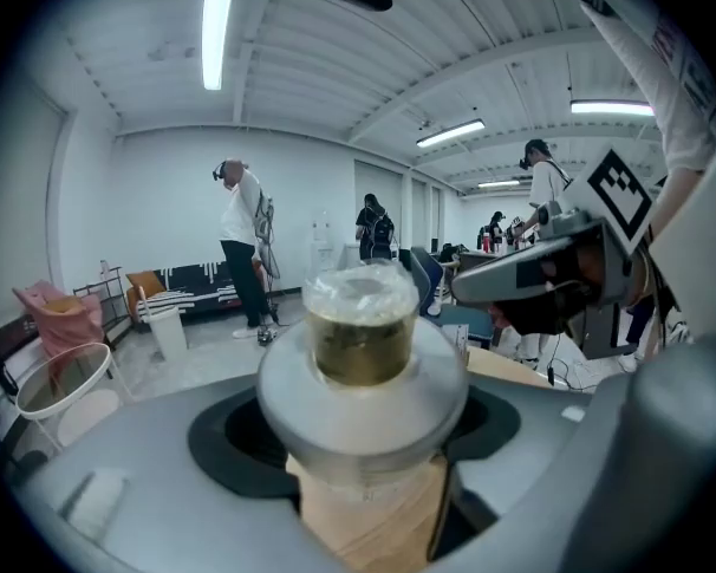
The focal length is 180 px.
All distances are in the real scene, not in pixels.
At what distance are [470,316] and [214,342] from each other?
2.148 m

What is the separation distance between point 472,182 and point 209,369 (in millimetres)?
7102

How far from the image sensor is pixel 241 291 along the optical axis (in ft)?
4.714

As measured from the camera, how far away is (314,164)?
2.775 metres

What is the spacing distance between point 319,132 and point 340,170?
2.645ft

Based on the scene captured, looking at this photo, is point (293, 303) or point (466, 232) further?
point (466, 232)

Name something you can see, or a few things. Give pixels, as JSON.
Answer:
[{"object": "small container", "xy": [364, 339]}]

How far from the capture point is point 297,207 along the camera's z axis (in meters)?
2.795

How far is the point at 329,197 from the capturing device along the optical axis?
307.6 cm

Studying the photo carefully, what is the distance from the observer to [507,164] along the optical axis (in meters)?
3.220

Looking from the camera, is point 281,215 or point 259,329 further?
point 281,215

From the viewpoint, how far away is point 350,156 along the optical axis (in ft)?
10.205

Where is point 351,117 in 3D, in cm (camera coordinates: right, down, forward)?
(-12.5, -276.2, 224.6)

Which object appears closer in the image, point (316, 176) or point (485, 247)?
point (485, 247)

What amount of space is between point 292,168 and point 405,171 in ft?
9.509

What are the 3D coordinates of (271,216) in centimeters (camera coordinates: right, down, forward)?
(-82.3, -65.6, 152.9)

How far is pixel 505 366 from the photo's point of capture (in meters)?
0.480

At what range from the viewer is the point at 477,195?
490.1 cm
